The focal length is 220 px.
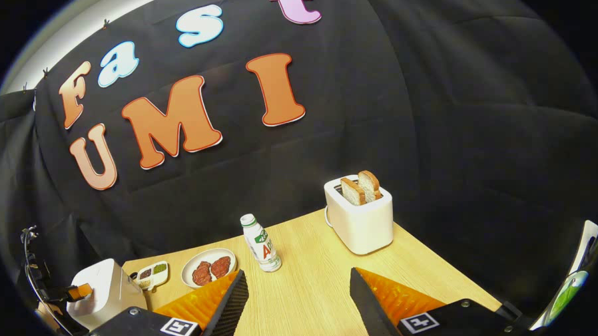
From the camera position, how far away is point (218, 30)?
0.57 meters

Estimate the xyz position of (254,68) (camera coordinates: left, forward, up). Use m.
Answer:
(0.148, 0.636, 0.387)

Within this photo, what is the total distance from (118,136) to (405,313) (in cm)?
97.1

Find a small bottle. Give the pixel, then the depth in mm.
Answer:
(260, 242), 448 mm

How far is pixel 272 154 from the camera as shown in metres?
0.72

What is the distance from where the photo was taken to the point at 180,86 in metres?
0.59

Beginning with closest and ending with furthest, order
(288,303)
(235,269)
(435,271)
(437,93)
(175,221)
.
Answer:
(435,271)
(288,303)
(235,269)
(437,93)
(175,221)

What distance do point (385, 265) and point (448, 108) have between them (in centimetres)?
63.5

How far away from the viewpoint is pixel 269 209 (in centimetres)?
77.0

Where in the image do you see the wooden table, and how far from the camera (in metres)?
(319, 294), 0.364 metres

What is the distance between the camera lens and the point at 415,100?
72.8 cm

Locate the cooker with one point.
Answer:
(106,291)

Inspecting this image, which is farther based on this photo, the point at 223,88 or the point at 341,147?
the point at 341,147

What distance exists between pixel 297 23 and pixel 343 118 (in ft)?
1.54

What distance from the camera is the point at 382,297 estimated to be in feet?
0.29

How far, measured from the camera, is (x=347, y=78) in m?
0.70

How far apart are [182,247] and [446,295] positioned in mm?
960

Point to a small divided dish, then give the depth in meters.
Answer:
(152, 275), 0.525 meters

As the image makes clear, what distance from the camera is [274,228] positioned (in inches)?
27.32

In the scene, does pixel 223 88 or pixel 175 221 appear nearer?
pixel 223 88

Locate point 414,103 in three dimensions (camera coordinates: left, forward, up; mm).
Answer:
(-475, 739, 308)
